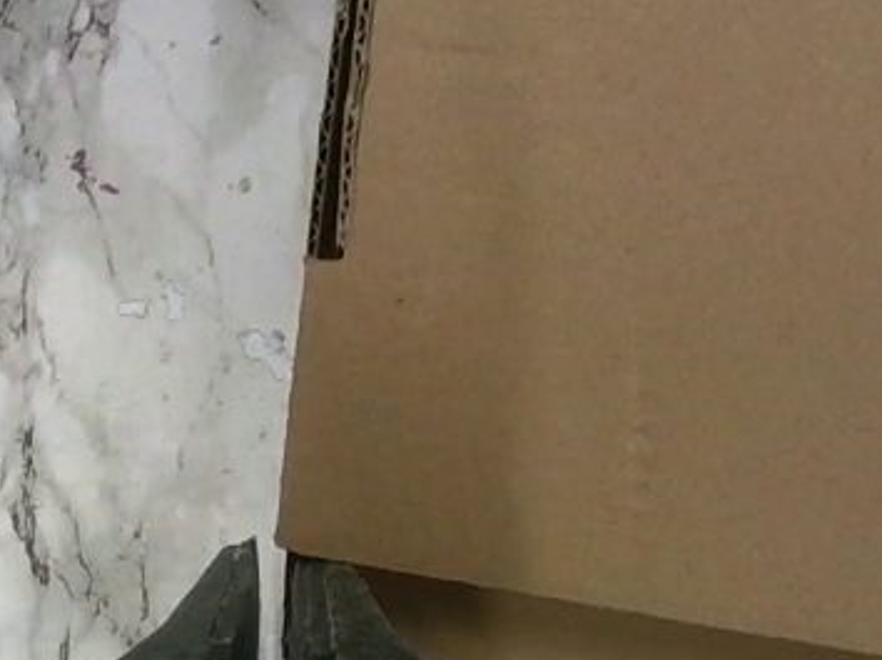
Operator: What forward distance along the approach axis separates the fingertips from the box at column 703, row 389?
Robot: 0.8 cm.
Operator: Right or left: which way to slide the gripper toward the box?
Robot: Right.
